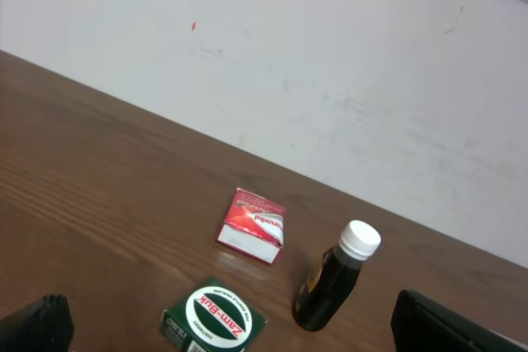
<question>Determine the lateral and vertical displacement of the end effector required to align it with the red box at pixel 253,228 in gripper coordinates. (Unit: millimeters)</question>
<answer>The gripper should go 31 mm right and 129 mm down.</answer>
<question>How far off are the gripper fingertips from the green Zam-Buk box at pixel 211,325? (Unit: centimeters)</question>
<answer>About 17.6 cm straight-line.</answer>
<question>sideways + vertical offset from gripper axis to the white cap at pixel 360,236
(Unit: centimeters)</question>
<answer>Go 11.1 cm right and 8.4 cm down.</answer>
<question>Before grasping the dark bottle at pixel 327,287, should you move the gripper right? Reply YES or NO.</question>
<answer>YES</answer>
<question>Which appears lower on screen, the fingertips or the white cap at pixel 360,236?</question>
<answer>In the picture, the fingertips appear lower than the white cap at pixel 360,236.</answer>
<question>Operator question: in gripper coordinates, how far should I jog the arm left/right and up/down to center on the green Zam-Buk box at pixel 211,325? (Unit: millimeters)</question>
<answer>Go 10 mm left and 133 mm down.</answer>
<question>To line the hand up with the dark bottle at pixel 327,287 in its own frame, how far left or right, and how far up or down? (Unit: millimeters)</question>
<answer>Shift 91 mm right and 136 mm down.</answer>
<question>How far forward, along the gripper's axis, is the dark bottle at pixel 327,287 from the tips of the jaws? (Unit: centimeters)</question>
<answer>Close to 15.9 cm.</answer>
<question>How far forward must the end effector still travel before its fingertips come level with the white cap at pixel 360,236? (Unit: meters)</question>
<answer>About 0.162 m, forward only.</answer>
